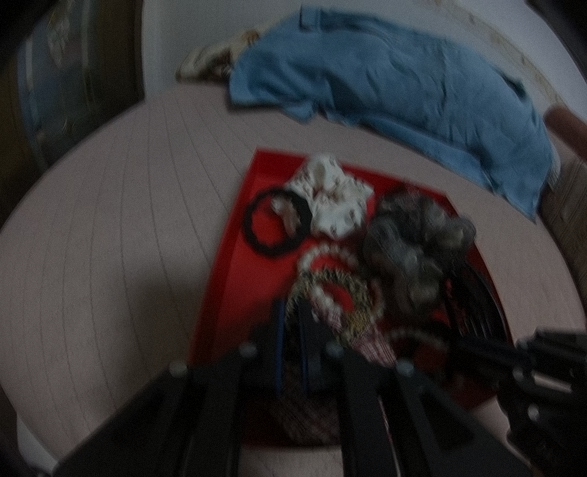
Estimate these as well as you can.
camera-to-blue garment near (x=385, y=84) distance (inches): 14
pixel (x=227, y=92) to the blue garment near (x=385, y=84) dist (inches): 15
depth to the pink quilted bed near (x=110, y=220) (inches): 7
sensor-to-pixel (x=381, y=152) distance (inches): 14
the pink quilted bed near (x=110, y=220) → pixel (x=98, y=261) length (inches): 2
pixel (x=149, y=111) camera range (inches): 15
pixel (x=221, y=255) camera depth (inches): 5
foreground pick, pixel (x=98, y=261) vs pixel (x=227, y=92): pixel (x=98, y=261)
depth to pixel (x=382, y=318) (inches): 6
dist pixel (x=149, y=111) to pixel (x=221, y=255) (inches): 19
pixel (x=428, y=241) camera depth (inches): 6
